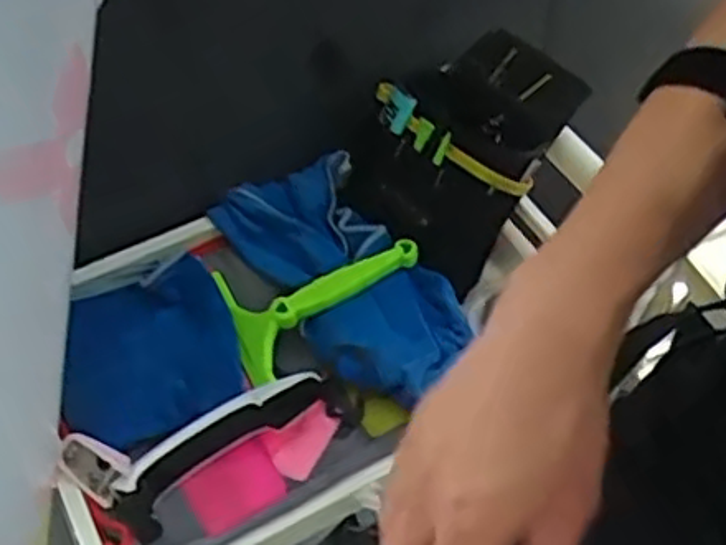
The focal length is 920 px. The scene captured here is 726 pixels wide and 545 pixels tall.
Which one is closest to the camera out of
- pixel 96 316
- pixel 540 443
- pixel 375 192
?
pixel 540 443

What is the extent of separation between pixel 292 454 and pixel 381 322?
139 mm

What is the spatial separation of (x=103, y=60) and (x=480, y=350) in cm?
22.3

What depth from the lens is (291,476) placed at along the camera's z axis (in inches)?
31.47

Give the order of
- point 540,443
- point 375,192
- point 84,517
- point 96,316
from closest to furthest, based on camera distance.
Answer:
point 540,443 → point 84,517 → point 96,316 → point 375,192

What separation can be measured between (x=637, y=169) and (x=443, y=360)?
1.358ft

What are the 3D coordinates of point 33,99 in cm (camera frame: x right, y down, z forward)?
(-16.7, -8.7, 46.5)

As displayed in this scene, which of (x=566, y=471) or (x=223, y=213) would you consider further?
(x=223, y=213)

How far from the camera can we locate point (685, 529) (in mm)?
429

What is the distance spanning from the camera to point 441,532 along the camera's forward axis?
0.389 metres

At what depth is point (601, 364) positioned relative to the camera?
36.7cm

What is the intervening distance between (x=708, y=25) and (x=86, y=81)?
29.6 cm

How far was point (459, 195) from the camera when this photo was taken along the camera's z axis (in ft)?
2.748

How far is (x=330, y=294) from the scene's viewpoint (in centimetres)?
81.6

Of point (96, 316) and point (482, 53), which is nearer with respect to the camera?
point (96, 316)

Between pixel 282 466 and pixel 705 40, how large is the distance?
1.680ft

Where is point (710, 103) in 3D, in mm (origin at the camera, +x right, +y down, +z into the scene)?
(147, -71, 393)

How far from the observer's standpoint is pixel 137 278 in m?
0.852

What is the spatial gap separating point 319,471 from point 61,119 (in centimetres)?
38.0

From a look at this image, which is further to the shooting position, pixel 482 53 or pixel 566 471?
pixel 482 53

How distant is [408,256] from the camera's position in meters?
0.839

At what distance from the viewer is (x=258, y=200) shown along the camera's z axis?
92.6 cm

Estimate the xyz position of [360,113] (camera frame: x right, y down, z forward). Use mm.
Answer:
(-3, -165, 960)
